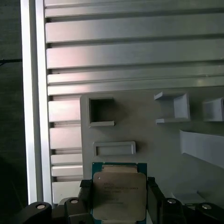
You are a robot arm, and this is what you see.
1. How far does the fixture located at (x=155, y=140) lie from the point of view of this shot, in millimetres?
Close to 266 mm.
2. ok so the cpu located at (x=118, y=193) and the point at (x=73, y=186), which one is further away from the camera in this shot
Probably the point at (x=73, y=186).
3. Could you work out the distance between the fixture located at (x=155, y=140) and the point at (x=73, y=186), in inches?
Roughly 5.4 in in a straight line.
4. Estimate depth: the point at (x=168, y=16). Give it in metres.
The camera is 0.282 m from the point at (x=168, y=16).
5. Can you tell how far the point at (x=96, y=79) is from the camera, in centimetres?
Roughly 27.7 cm from the viewpoint.
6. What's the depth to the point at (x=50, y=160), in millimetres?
Around 272 mm.
